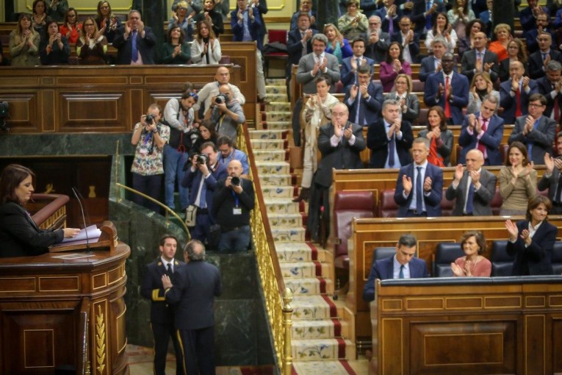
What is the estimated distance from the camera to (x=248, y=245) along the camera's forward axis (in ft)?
31.3

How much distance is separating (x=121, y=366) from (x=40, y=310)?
0.69 meters

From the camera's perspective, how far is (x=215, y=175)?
30.3 feet

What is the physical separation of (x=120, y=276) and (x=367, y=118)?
450cm

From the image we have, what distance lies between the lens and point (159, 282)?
8424mm

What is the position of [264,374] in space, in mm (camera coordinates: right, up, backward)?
(-156, -1725, -9204)

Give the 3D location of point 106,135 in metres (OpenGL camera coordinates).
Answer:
(-1.96, 0.58, -11.25)

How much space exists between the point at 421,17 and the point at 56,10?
5.13 m

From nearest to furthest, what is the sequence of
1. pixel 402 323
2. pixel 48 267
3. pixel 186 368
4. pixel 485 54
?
pixel 48 267
pixel 402 323
pixel 186 368
pixel 485 54

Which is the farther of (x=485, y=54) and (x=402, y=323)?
(x=485, y=54)

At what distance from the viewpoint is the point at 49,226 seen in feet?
26.4

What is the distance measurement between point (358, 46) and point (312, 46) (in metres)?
0.53

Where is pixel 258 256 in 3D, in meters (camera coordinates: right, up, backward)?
(-0.21, -0.64, -9.20)

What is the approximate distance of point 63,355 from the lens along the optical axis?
5561 millimetres

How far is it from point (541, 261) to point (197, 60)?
5458mm

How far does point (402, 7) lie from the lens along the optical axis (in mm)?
13730

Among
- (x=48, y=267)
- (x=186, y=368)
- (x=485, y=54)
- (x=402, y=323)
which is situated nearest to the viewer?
(x=48, y=267)

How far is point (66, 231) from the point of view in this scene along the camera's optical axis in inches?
231

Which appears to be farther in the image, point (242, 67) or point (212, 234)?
point (242, 67)

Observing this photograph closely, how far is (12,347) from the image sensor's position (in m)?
5.52

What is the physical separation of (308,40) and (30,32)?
325 cm

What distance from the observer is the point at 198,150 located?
9.85m

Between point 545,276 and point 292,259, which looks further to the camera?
point 292,259
